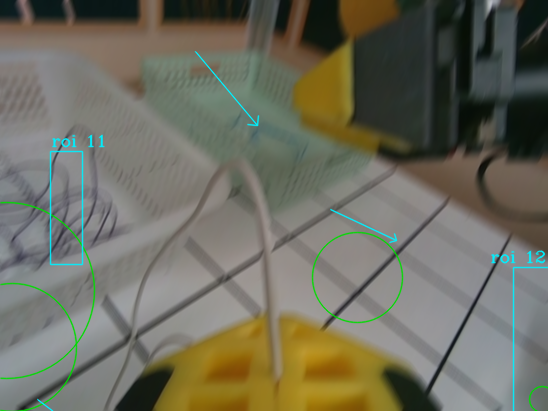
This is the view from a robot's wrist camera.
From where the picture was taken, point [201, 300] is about 12.5 in away.
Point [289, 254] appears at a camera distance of 15.2 in.
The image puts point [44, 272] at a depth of 7.4 in.
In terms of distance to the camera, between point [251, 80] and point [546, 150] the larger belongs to point [251, 80].
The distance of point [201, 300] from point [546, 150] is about 11.0 in.
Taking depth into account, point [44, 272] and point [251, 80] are 23.3 in apart.
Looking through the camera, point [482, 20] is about 5.5 in away.
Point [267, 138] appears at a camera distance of 22.7 in.
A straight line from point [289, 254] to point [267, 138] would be 10.2 in long.
